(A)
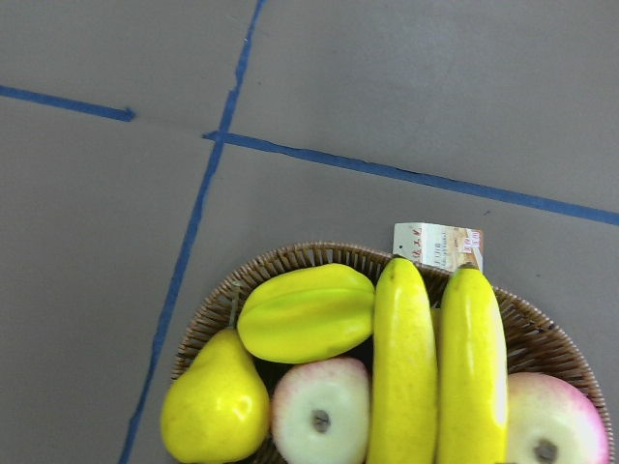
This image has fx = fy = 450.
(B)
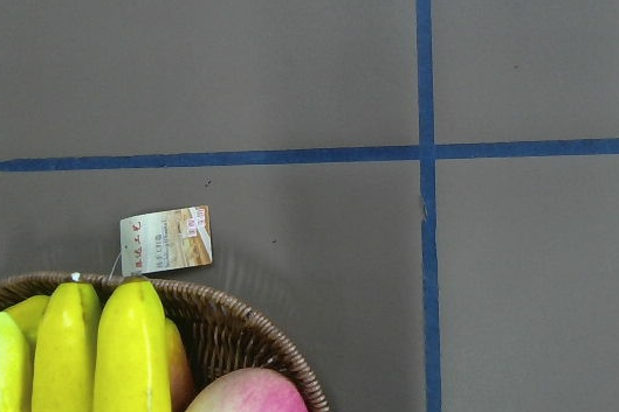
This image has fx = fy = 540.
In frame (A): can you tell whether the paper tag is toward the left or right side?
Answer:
right
